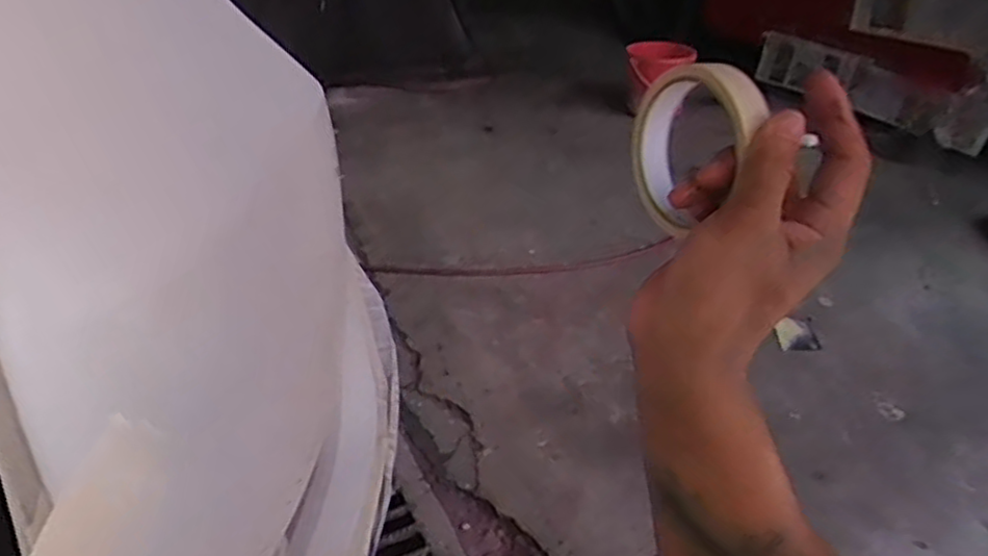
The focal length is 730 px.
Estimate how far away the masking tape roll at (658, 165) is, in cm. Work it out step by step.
Edge pixels: (748, 76), (649, 215)
Actual size ≈ 9.4 cm
Size in pixels = √((748 - 649)² + (215 - 76)²) = 171 px
Depth = focal length × actual size / size in pixels = 730 × 9.4 / 171 = 40.1 cm
